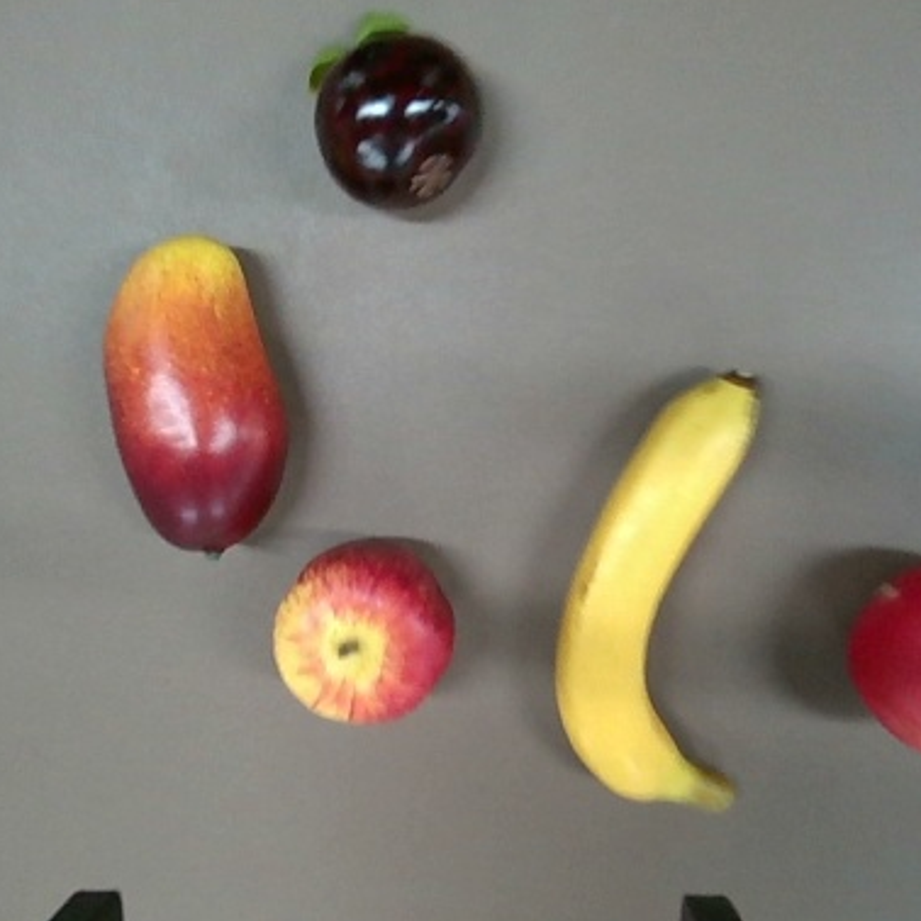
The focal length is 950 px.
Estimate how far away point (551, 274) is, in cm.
38.4
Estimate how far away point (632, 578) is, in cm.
37.3
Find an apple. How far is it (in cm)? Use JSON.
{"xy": [364, 624], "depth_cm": 36.2}
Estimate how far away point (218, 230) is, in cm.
38.7
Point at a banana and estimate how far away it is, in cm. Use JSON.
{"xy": [683, 466], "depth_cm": 36.2}
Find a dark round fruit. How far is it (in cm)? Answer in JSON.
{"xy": [395, 120], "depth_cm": 32.6}
